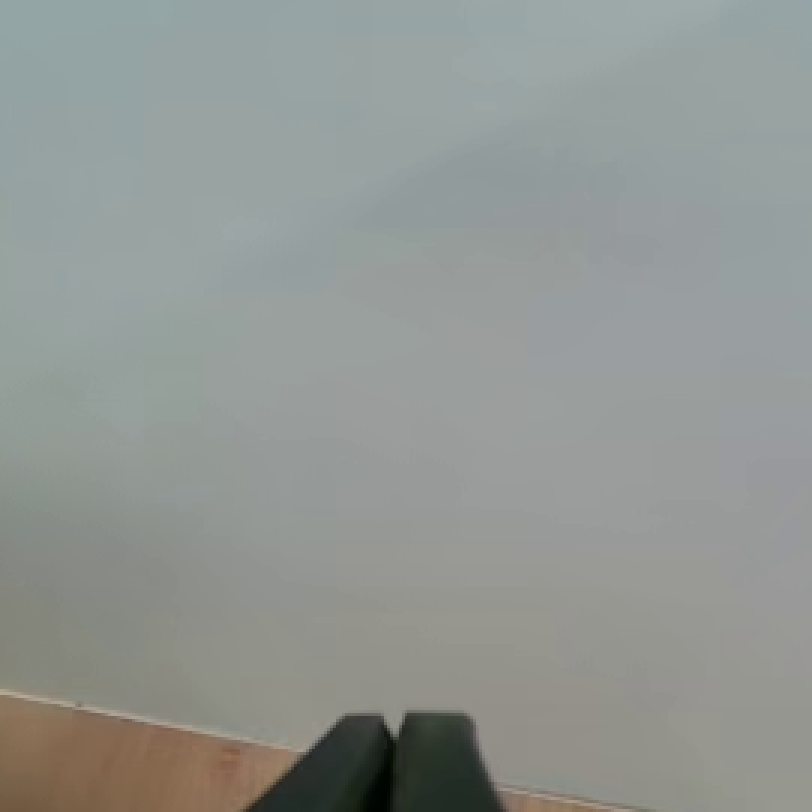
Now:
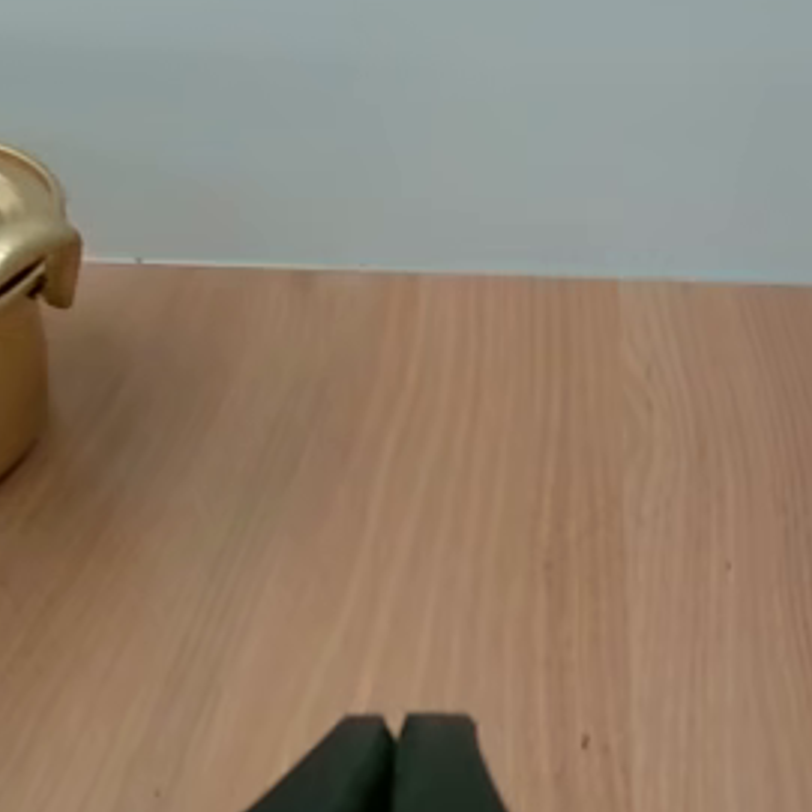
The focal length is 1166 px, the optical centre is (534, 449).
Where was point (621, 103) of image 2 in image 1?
[545, 670]
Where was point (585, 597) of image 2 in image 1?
out of view
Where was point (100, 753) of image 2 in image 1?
out of view
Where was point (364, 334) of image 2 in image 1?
out of view
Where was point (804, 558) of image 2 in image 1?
out of view
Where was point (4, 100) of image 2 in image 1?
out of view
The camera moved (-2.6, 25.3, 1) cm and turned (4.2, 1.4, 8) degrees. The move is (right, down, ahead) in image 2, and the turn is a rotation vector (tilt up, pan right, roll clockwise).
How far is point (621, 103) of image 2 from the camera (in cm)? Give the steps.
Same point in image 1: (545, 670)
Lens distortion: small
Corrected for the turn = (545, 670) rotated by (-4.2, -1.4, -8) degrees = (554, 758)
Disparity in y = 758 - 103 = 655 px
Pixels from centre = 758 - 449 = 309 px
Depth = (focal length * move down - pixels from centre * move ahead) / disparity = (1166 * 25.3 - 309 * 1) / 655 = (29499.8 - 309) / 655 = 29190.8 / 655 = 44.6 cm
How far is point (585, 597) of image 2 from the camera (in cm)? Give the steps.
Same point in image 1: out of view, so can't triangulate
Depth ≈ 32.6 cm
